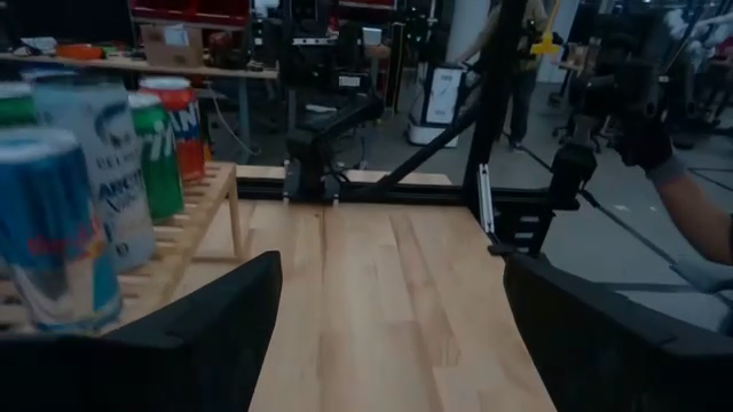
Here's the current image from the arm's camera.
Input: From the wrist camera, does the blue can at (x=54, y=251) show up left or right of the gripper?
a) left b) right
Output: a) left
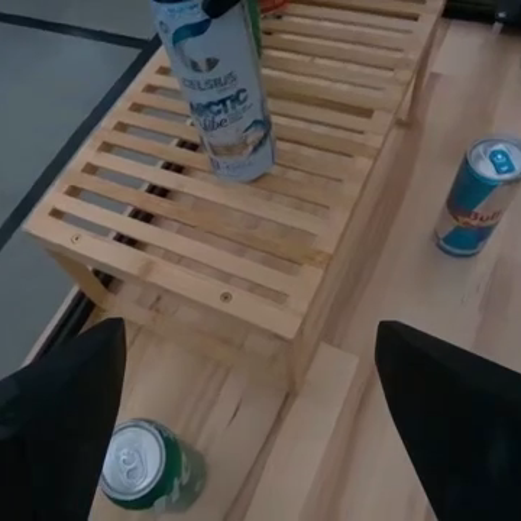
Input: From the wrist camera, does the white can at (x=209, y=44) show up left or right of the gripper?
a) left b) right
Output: a) left
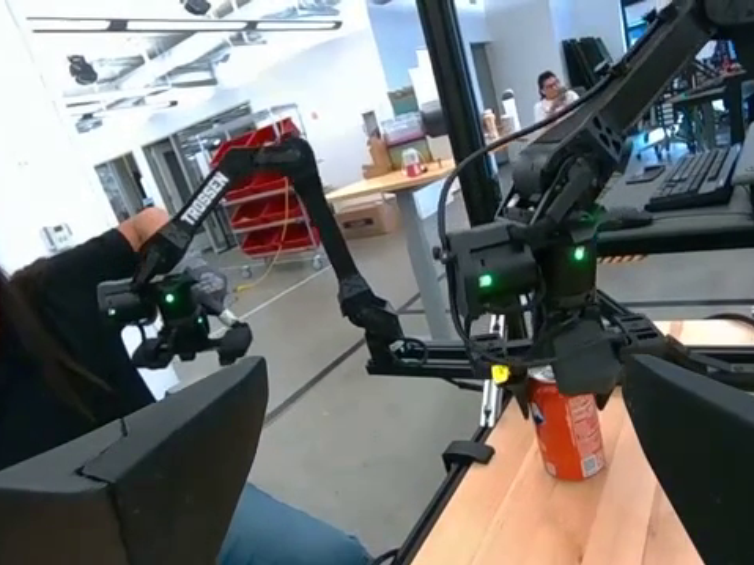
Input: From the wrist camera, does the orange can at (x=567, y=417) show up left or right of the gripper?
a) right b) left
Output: a) right
